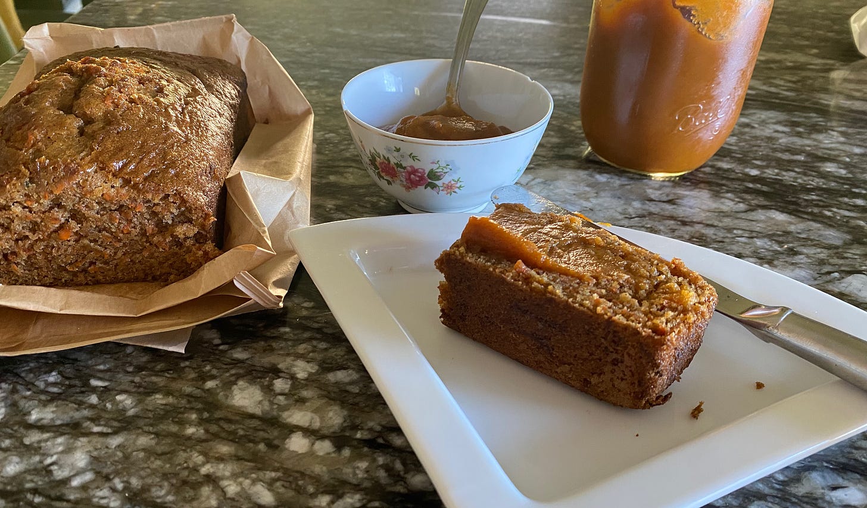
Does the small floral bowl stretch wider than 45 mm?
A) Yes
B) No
A)

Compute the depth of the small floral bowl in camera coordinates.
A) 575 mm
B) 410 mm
B)

